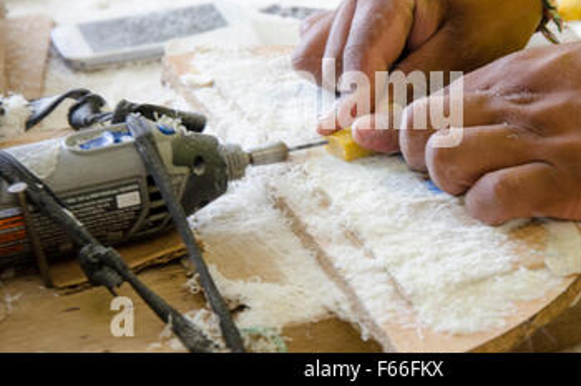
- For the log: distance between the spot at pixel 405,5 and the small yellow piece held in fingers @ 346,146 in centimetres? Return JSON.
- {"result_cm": 7.3}
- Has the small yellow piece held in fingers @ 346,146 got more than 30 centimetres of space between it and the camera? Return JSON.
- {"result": true}
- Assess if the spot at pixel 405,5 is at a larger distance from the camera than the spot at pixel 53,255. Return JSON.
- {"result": true}
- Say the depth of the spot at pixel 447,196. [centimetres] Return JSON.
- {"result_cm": 54.0}
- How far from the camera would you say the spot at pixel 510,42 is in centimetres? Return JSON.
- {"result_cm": 61.8}
